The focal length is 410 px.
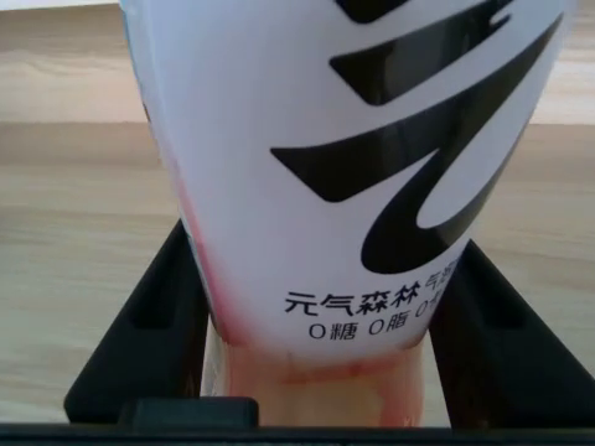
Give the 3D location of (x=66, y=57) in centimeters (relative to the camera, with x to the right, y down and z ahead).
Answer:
(-31.1, -22.3, 53.2)

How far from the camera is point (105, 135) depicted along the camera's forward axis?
529 millimetres

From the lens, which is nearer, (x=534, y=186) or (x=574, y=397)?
(x=574, y=397)

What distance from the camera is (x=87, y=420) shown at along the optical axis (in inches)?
2.48

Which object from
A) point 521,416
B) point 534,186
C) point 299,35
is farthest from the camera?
point 534,186

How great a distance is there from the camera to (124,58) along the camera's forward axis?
0.52 metres

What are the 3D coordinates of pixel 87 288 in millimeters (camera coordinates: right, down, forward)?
(-150, 47, 284)

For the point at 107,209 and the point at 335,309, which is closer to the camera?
the point at 335,309

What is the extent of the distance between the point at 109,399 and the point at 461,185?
6.5 centimetres

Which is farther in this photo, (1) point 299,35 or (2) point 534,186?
(2) point 534,186

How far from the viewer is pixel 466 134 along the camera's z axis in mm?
56

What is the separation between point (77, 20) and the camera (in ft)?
1.63

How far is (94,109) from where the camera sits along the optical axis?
56.8 cm

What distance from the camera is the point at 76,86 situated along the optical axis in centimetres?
55.4

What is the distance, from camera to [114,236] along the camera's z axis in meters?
0.34

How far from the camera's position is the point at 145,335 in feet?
0.25

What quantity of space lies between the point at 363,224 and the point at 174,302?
4.7cm

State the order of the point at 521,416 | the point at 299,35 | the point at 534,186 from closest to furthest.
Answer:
the point at 299,35 < the point at 521,416 < the point at 534,186

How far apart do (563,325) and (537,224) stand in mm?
102

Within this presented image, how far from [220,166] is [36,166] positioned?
50.9 cm

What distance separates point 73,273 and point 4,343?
6.7cm

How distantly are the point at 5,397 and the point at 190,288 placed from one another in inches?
7.97

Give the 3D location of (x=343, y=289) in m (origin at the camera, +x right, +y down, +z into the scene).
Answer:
(0.008, 0.011, 0.070)
